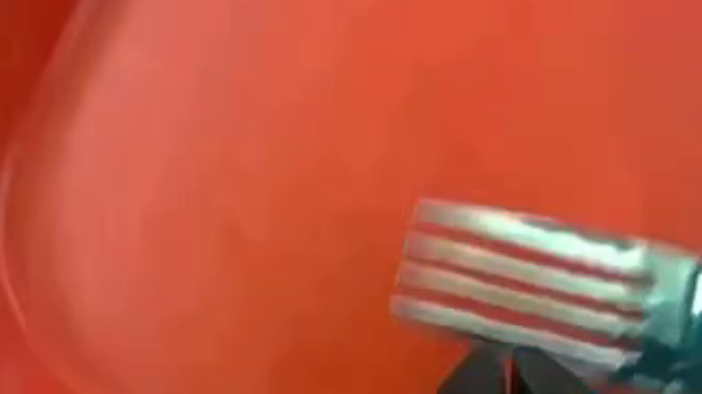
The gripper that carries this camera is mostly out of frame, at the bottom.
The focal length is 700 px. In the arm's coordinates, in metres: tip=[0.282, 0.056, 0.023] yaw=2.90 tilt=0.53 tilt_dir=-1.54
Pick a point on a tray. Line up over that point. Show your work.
Tray: pixel (219, 54)
Going straight down, the gripper lands at: (521, 373)
Error right in the image ≈ -0.070 m
Error up in the image ≈ 0.075 m
Image right, in the arm's axes = (cos(yaw), sin(yaw)) = (cos(2.90), sin(2.90)) = (-0.971, 0.239)
Image up, in the arm's axes = (-sin(yaw), cos(yaw)) = (-0.239, -0.971)
Move = error right × image right + error up × image up = -0.070 × (-0.971, 0.239) + 0.075 × (-0.239, -0.971) = (0.050, -0.090) m
Goal = tip + move = (0.282, 0.056) + (0.050, -0.090) = (0.332, -0.034) m
Length of the move = √(0.050² + (-0.090)²) = 0.103 m
Lined up to begin with (within 0.02 m)? 0.103 ≥ 0.02, so no
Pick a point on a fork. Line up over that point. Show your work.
Fork: pixel (634, 309)
Going straight down, the gripper lands at: (521, 373)
Error right in the image ≈ 0.025 m
Error up in the image ≈ 0.013 m
Image right, in the arm's axes = (cos(yaw), sin(yaw)) = (cos(2.90), sin(2.90)) = (-0.971, 0.239)
Image up, in the arm's axes = (-sin(yaw), cos(yaw)) = (-0.239, -0.971)
Move = error right × image right + error up × image up = 0.025 × (-0.971, 0.239) + 0.013 × (-0.239, -0.971) = (-0.027, -0.007) m
Goal = tip + move = (0.282, 0.056) + (-0.027, -0.007) = (0.255, 0.049) m
Length of the move = √((-0.027)² + (-0.007)²) = 0.028 m
Lined up to begin with (within 0.02 m)? 0.028 ≥ 0.02, so no
